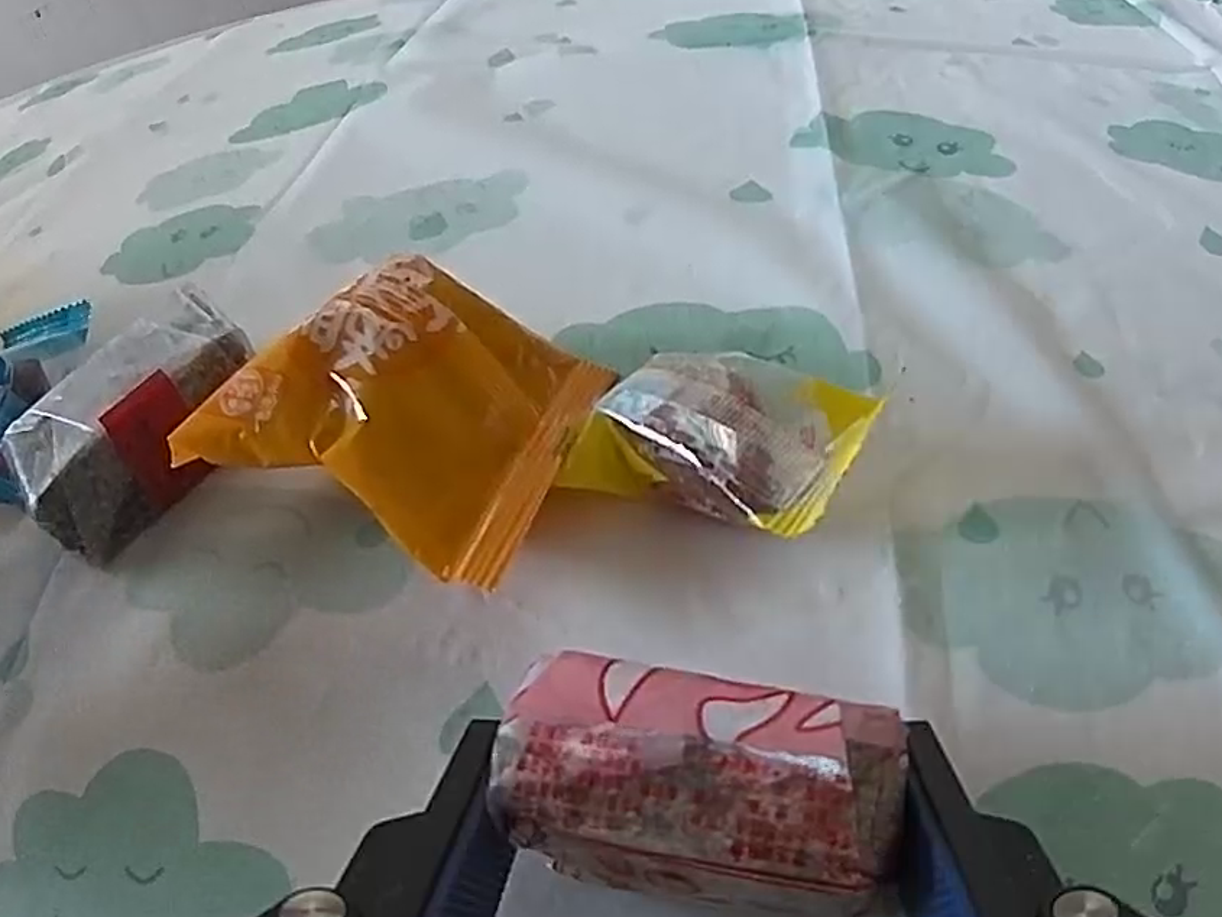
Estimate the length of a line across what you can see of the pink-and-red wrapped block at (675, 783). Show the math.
Physical size ≈ 4.8 cm
Edge pixels: (496, 751), (899, 823)
Size in pixels = sqrt((899 - 496)^2 + (823 - 751)^2) = 409 px
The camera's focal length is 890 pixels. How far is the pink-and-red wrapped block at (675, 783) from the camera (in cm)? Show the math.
Depth = focal length * physical size / size in pixels = 890 * 4.8 / 409 = 10.4 cm
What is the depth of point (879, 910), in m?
0.113
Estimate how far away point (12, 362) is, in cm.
17.8
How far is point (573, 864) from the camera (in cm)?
10.6
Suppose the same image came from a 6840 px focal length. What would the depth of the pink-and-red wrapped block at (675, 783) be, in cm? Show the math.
Depth = focal length * physical size / size in pixels = 6840 * 4.8 / 409 = 80.3 cm
